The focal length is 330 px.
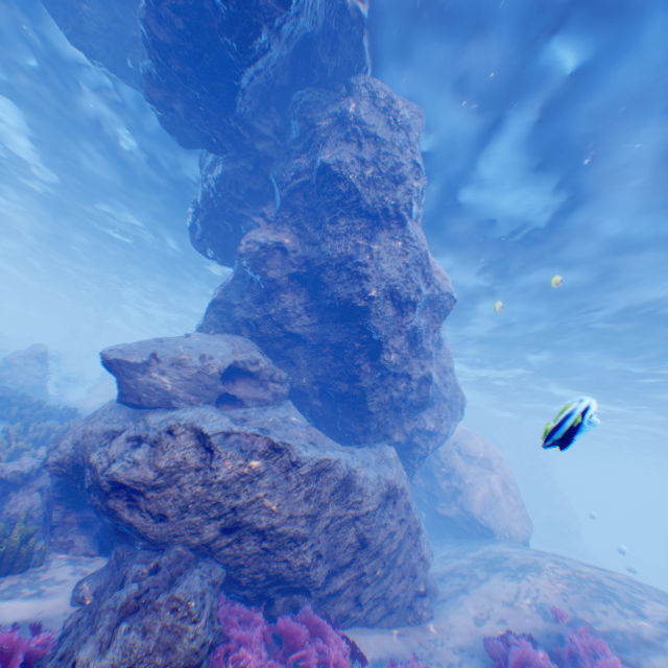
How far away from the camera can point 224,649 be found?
4867 millimetres

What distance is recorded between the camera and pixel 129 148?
14.0m

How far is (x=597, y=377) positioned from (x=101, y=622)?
29.2m

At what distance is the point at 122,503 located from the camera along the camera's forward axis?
198 inches

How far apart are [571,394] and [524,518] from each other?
17807 mm

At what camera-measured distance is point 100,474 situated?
4.94 m

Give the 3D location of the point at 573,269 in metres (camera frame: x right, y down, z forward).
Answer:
(10.04, -2.69, 14.00)

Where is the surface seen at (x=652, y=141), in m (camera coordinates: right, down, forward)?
(8.31, -5.02, 8.70)

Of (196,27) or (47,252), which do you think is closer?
(196,27)

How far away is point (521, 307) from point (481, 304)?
6.36 feet

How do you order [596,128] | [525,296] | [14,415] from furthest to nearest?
[525,296], [14,415], [596,128]

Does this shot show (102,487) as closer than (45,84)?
Yes

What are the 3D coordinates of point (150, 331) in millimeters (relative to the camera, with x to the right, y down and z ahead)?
(-27216, -388, 49625)

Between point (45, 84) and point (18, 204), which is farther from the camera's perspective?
point (18, 204)

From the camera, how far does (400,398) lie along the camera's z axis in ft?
30.2

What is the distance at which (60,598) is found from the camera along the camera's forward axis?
5.21m

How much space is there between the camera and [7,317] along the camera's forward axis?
78.2 metres

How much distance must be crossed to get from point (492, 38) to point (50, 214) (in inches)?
1029

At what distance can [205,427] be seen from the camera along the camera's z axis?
544 centimetres

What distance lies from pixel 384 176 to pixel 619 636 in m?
11.1

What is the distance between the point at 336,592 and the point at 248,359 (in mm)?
5209

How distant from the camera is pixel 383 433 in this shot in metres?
9.55

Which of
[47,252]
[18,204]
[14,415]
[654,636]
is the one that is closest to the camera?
[654,636]
